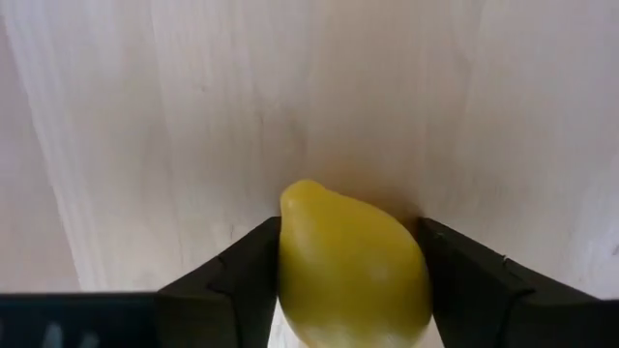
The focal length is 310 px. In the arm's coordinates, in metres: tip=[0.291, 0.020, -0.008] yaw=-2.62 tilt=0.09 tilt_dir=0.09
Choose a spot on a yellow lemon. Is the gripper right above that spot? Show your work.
Yellow lemon: at (353, 266)
Where the gripper would land: (341, 231)
Offset right in the picture ≈ 0.003 m
Offset up in the picture ≈ 0.005 m (as if seen from straight overhead; perspective puts the point's pixel below the landing spot)
Picture right, in the arm's axes = (cos(yaw), sin(yaw)) = (cos(-2.62), sin(-2.62)) = (-0.867, -0.498)
Picture up, in the arm's axes = (-sin(yaw), cos(yaw)) = (0.498, -0.867)
Move = offset right × picture right + offset up × picture up = 0.003 × (-0.867, -0.498) + 0.005 × (0.498, -0.867) = (0.000, -0.006) m
Target = tip + move = (0.291, 0.020) + (0.000, -0.006) = (0.291, 0.014) m
Distance to move = √(0.000² + (-0.006)²) = 0.006 m
Lined up (within 0.02 m)? 0.006 < 0.02, so yes
